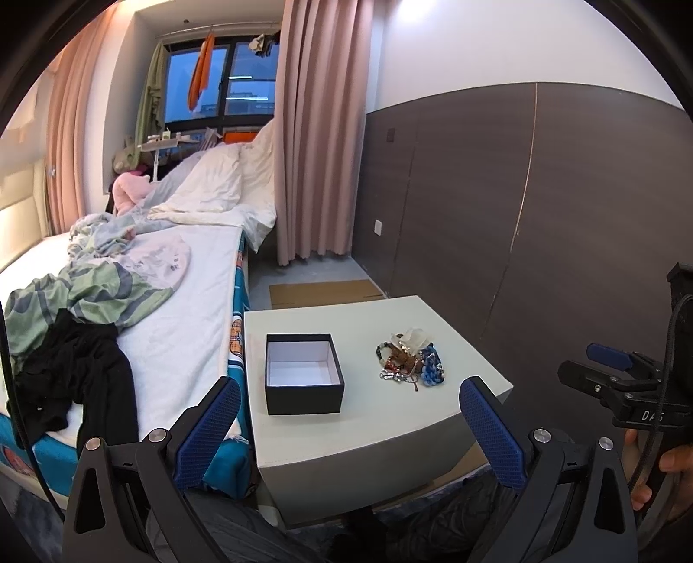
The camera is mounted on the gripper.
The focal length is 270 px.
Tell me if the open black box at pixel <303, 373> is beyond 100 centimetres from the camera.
No.
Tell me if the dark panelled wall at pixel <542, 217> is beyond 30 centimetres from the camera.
Yes.
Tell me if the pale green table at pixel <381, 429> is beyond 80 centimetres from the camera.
No.
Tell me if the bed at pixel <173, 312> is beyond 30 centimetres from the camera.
Yes.
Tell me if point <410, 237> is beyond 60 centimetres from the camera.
Yes.
